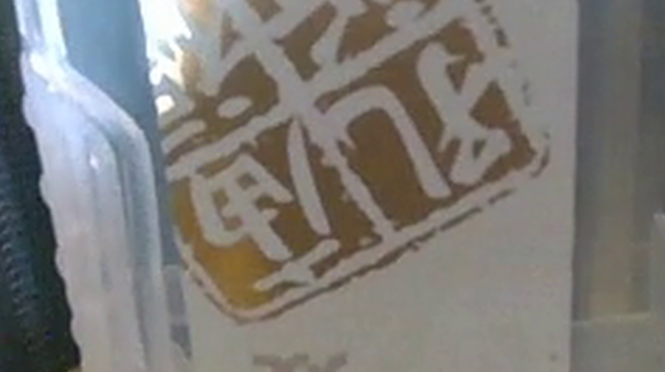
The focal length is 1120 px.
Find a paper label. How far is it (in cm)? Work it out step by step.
Location: (347, 184)
Edges: (188, 301), (570, 249)
Span in pixels = sqrt((570 - 188)^2 + (301 - 249)^2) = 386 px
True span: about 2.3 cm
Depth = focal length * true span / span in pixels = 1120 * 2.3 / 386 = 6.7 cm
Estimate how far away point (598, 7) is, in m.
0.063
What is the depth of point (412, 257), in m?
0.064
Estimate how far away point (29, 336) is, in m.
0.097
